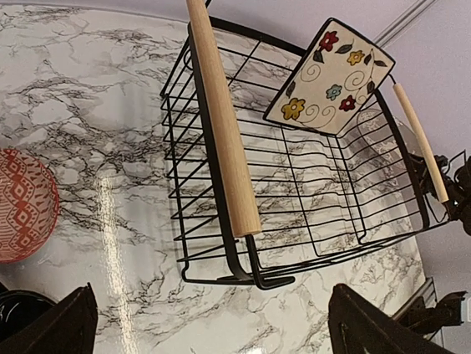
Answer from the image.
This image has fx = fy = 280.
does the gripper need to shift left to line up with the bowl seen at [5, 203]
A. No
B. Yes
B. Yes
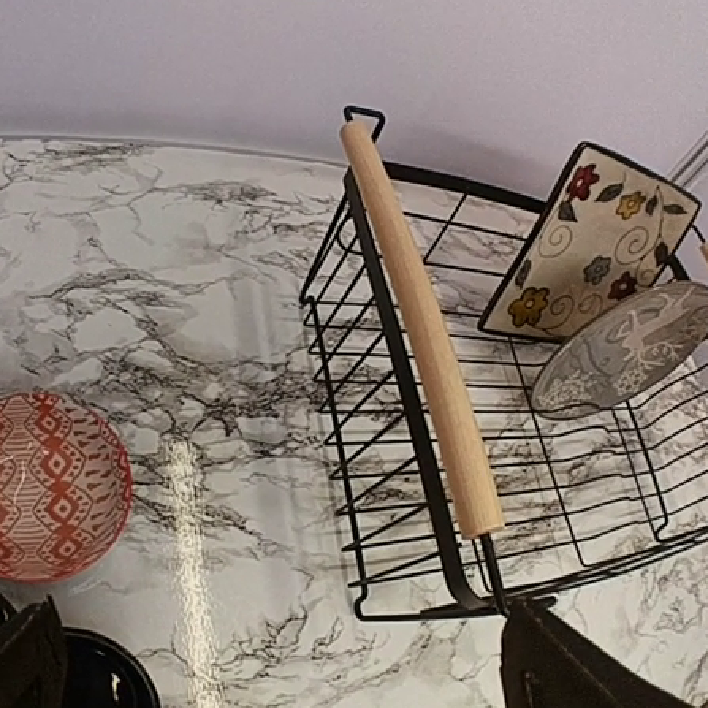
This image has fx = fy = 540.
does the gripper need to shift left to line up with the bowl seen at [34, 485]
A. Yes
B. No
A. Yes
